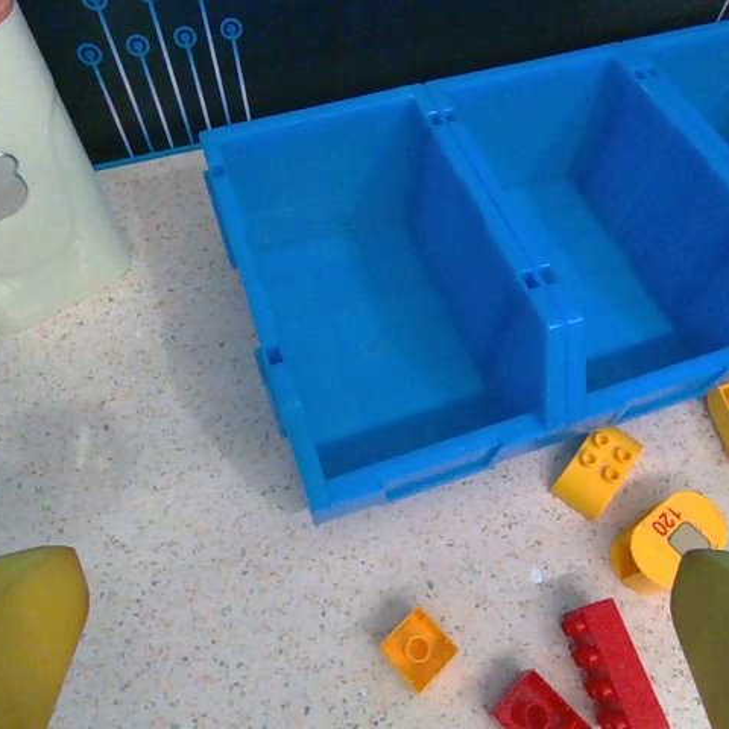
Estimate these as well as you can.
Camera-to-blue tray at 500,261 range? About 13.2 inches from the camera.
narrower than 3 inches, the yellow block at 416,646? Yes
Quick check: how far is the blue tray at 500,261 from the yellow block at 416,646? Looks like 8.5 inches.
